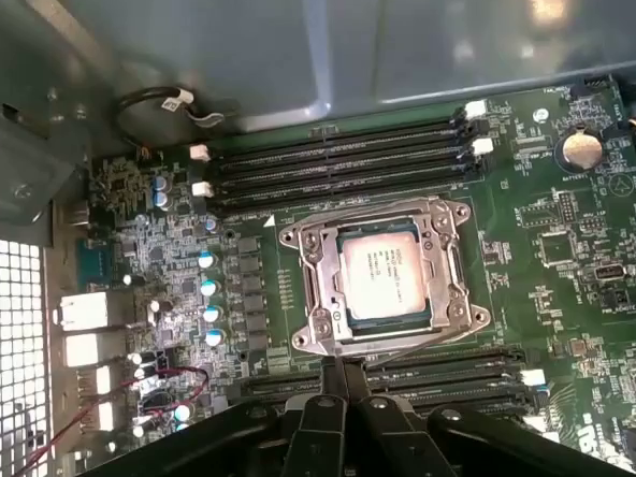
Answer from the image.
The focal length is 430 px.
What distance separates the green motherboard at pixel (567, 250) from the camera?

Approx. 8.7 in.

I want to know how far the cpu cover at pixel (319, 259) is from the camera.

Approx. 8.8 in.

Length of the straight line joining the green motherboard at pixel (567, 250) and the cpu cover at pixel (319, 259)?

Approx. 5.1 in.

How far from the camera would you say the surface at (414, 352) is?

Approx. 8.5 in.

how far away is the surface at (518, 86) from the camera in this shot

Approx. 9.1 in.

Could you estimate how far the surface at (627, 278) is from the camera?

Approx. 8.4 in.

